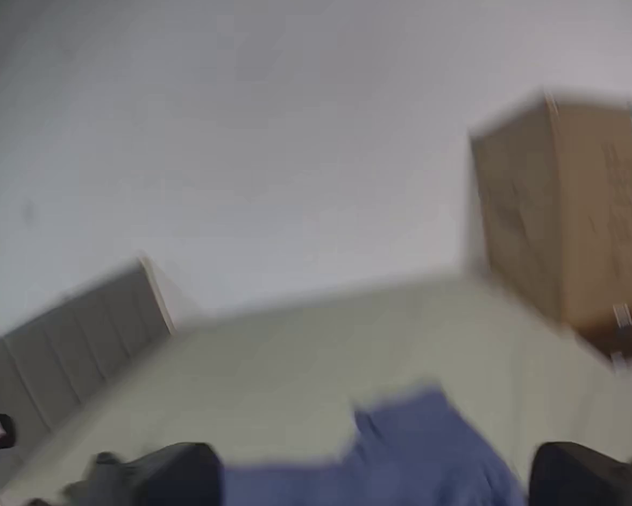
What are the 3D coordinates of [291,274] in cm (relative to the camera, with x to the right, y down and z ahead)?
(-10.2, 8.9, 128.3)

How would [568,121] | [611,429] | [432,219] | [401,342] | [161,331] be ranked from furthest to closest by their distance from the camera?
[161,331]
[432,219]
[401,342]
[568,121]
[611,429]

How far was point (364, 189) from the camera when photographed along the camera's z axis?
3.780 feet

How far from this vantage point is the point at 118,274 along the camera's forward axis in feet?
3.999

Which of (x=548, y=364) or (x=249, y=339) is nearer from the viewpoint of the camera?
(x=548, y=364)

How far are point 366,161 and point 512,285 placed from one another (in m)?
0.688

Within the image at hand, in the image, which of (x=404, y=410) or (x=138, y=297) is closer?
(x=404, y=410)

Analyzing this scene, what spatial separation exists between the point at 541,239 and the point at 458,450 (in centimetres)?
52.4

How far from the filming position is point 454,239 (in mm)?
1113

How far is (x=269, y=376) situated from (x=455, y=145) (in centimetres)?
101.6

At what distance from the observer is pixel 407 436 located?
1.277 feet

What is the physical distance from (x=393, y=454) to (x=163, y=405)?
64.4 centimetres

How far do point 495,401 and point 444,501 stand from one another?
0.717 feet

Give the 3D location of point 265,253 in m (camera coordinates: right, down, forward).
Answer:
(-0.211, -0.002, 1.289)

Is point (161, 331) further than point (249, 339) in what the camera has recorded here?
Yes

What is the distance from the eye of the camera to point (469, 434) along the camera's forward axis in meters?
0.348

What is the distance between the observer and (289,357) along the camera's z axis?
0.787 metres

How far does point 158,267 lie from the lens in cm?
142.7

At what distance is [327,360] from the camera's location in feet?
2.359

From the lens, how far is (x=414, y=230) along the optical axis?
114.1 centimetres

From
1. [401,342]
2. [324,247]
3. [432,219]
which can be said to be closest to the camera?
[401,342]

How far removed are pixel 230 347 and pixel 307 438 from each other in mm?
593

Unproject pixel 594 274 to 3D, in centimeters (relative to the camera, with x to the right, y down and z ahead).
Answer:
(59.2, 1.8, 46.9)
